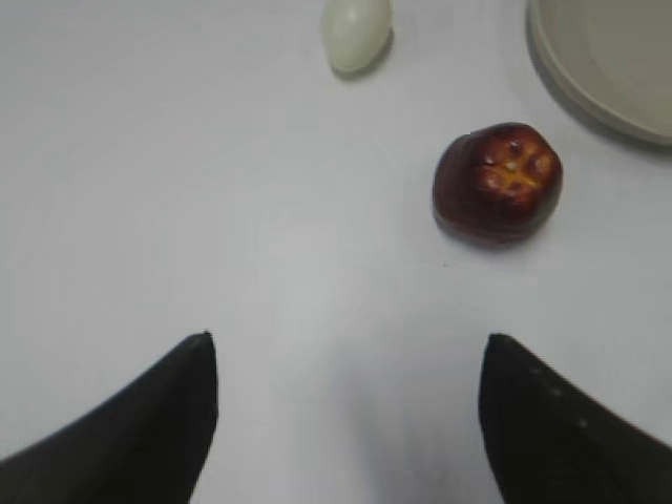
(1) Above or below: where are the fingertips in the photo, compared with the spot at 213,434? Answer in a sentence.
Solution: The fingertips appear above the spot at 213,434 in the photo.
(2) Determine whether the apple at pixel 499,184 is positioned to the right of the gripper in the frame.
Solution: Yes
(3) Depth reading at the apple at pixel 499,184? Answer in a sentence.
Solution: From the look of it, the apple at pixel 499,184 is 26.7 centimetres from the camera.
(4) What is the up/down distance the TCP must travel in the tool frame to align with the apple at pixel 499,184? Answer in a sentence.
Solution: The gripper-frame vertical offset from the gripper line to the apple at pixel 499,184 comes out to 0.5 centimetres up.
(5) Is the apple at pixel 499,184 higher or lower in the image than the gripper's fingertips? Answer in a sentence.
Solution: In the image, the apple at pixel 499,184 appears higher than the gripper's fingertips.
